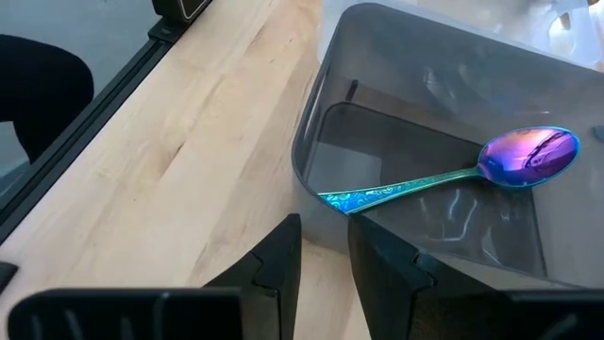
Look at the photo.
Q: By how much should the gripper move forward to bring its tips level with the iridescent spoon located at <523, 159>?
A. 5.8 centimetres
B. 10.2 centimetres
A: B. 10.2 centimetres
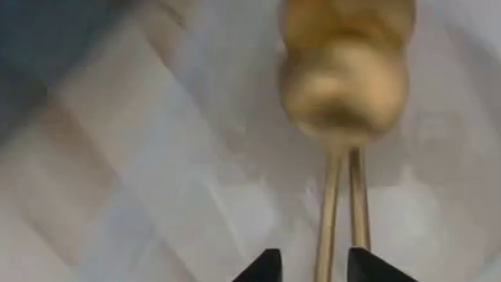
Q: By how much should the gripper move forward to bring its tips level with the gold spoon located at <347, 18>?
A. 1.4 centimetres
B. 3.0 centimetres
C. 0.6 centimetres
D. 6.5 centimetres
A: B. 3.0 centimetres
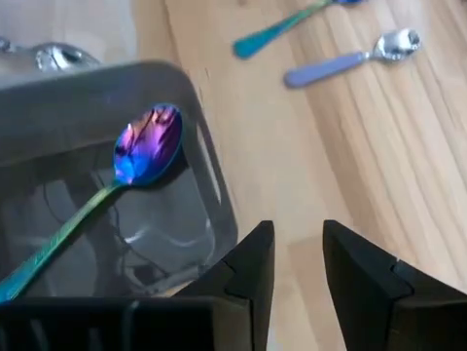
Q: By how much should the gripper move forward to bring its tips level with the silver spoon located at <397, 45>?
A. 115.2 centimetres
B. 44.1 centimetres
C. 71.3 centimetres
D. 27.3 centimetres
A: D. 27.3 centimetres
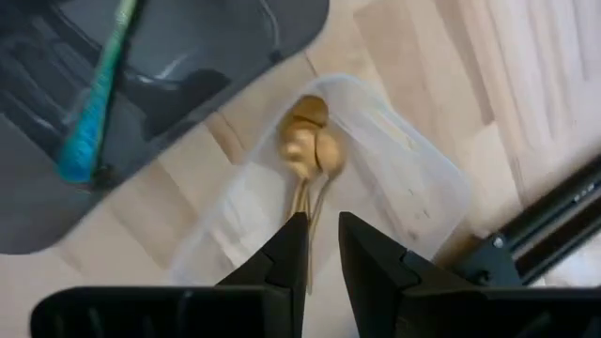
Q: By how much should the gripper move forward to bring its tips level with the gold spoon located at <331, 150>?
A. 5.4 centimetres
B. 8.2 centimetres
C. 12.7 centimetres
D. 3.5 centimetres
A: C. 12.7 centimetres
